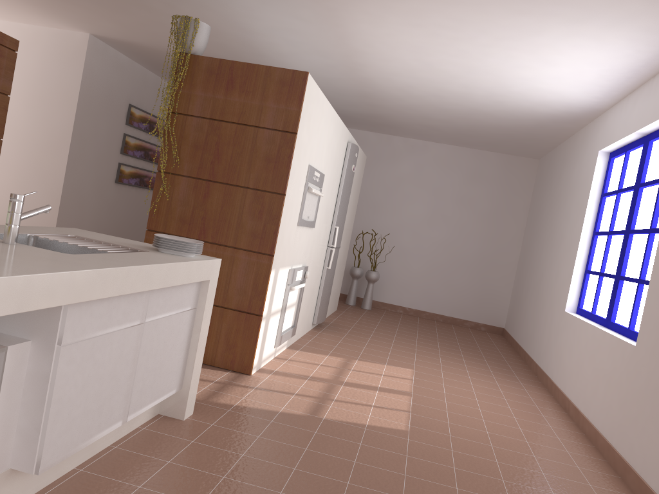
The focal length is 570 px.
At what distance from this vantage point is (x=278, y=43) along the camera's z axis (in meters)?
4.87

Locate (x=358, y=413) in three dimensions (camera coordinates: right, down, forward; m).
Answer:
(0.17, 0.99, 3.38)

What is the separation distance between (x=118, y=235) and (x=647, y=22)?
5967mm

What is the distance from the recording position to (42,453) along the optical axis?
5.70 feet

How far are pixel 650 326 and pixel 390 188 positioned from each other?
531 cm

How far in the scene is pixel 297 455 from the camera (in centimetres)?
262

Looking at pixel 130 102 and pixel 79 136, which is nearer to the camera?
pixel 79 136

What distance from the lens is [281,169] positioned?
3678 mm

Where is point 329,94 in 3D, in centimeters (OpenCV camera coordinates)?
(0, -171, 643)

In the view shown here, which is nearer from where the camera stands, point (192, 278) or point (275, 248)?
point (192, 278)

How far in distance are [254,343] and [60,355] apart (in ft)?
6.69

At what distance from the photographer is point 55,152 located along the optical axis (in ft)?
19.1

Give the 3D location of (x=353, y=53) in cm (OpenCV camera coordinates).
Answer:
(20, -161, 474)

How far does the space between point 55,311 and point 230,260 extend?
6.65 ft

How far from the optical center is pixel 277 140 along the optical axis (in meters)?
3.68

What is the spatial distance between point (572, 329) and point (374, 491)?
2933 mm

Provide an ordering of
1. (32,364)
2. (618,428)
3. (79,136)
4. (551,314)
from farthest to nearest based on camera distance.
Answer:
(79,136)
(551,314)
(618,428)
(32,364)

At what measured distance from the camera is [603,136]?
4903mm

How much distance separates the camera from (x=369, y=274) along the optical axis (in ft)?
25.9

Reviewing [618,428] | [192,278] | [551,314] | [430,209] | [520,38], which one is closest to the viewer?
[192,278]

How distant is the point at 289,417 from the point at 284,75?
2110mm

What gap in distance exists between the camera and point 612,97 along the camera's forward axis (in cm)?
458

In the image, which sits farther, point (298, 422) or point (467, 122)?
point (467, 122)
